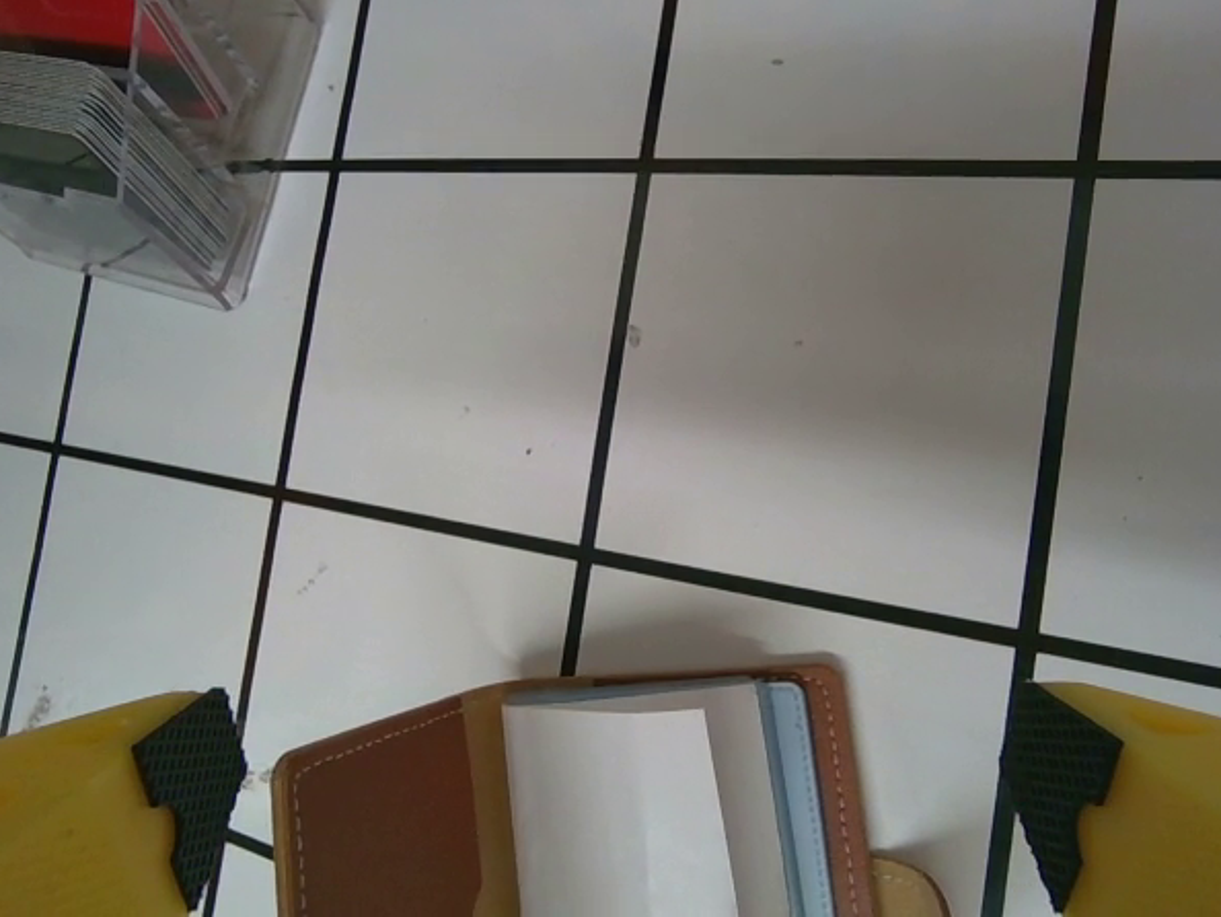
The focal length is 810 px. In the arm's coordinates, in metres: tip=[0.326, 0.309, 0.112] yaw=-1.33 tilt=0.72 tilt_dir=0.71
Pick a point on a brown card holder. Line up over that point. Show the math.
Brown card holder: pixel (387, 813)
Spot straight below the gripper: (778, 647)
Error right in the picture ≈ -0.069 m
Error up in the picture ≈ -0.028 m
Picture right, in the arm's axes = (cos(yaw), sin(yaw)) = (cos(-1.33), sin(-1.33)) = (0.238, -0.971)
Picture up, in the arm's axes = (-sin(yaw), cos(yaw)) = (0.971, 0.238)
Move = error right * picture right + error up * picture up = -0.069 * (0.238, -0.971) + (-0.028) * (0.971, 0.238) = (-0.044, 0.060) m
Goal = tip + move = (0.326, 0.309) + (-0.044, 0.060) = (0.282, 0.369) m
Distance to move = sqrt((-0.044)^2 + 0.060^2) = 0.074 m
Lined up already (within 0.02 m)? 0.074 >= 0.02, so no
